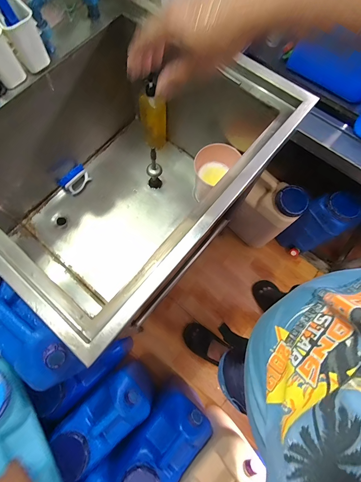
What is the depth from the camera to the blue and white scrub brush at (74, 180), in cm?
97.4
